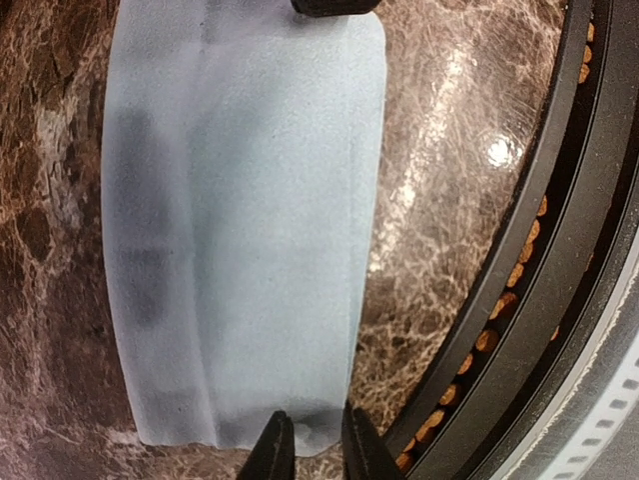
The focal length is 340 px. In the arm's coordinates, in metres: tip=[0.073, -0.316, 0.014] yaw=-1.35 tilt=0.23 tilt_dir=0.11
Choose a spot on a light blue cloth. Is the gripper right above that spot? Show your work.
Light blue cloth: pixel (245, 107)
Going straight down, the gripper lands at: (318, 419)
Offset right in the image: about -0.015 m
Offset up in the image: about 0.086 m
Image right, in the arm's axes = (cos(yaw), sin(yaw)) = (cos(-1.35), sin(-1.35)) = (0.219, -0.976)
Image up, in the arm's axes = (-sin(yaw), cos(yaw)) = (0.976, 0.219)
Move = offset right * image right + offset up * image up = -0.015 * (0.219, -0.976) + 0.086 * (0.976, 0.219) = (0.081, 0.033) m
New position = tip + move = (0.073, -0.316) + (0.081, 0.033) = (0.154, -0.283) m
Distance to move = sqrt(0.081^2 + 0.033^2) = 0.087 m
Lined up (within 0.02 m)? 0.087 >= 0.02, so no
